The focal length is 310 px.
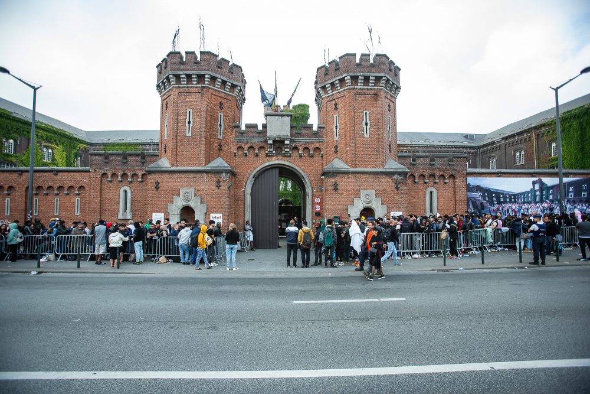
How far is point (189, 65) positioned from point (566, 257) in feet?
65.7

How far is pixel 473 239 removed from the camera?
1462cm

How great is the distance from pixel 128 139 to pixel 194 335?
47.9 m

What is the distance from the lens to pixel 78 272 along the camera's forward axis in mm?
11227

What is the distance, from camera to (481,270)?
37.1 feet

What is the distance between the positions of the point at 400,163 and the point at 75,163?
1607 inches

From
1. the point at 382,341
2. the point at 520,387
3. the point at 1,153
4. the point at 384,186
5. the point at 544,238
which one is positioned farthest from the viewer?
the point at 1,153

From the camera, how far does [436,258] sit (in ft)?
45.0

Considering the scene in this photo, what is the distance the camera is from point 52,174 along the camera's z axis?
66.6 ft

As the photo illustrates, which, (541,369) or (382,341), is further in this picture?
(382,341)

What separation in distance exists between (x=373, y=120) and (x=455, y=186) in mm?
6802

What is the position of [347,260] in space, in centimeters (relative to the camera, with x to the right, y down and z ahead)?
(220, 263, 1295)

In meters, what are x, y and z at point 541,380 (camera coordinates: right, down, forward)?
(2.72, 2.02, 3.43)

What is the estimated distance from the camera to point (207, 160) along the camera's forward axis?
1691cm

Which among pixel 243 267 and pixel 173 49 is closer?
pixel 243 267

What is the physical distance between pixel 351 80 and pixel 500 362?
15730 millimetres

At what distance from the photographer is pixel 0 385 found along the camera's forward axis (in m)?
3.44

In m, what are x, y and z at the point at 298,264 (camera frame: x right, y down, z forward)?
(0.16, 2.82, 12.93)

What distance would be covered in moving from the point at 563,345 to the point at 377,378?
2.92 metres

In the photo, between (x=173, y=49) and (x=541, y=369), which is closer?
(x=541, y=369)

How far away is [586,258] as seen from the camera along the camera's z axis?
1236cm

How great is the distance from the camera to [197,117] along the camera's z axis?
1681 cm

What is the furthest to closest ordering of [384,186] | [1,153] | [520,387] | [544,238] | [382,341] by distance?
[1,153] → [384,186] → [544,238] → [382,341] → [520,387]
